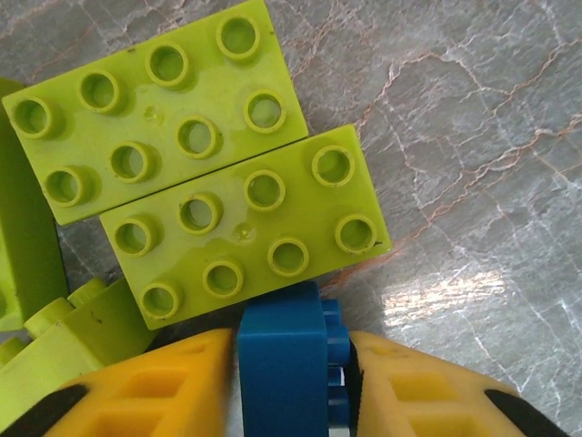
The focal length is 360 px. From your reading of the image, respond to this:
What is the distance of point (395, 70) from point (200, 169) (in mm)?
58

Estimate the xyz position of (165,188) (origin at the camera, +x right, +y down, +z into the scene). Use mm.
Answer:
(-28, -7, 83)

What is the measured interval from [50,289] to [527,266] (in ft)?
0.450

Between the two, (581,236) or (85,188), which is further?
(581,236)

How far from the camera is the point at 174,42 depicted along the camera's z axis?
0.254ft

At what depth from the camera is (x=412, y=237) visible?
0.339 ft

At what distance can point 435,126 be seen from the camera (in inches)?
3.86

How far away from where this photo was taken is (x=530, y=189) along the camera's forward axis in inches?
3.96

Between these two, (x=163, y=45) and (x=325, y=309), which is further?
(x=325, y=309)

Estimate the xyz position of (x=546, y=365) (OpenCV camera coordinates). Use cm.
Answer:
(8.0, 4.5, 10.9)

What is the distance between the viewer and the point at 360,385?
0.236 ft

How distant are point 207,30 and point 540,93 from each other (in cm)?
8.8

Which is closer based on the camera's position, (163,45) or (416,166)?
(163,45)

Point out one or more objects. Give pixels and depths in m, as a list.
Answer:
- blue lego (278,360): 0.076 m

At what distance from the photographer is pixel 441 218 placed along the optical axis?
0.102 metres

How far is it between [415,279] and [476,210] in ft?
0.086

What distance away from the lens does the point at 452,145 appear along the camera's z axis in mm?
99

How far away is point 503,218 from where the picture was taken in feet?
0.334
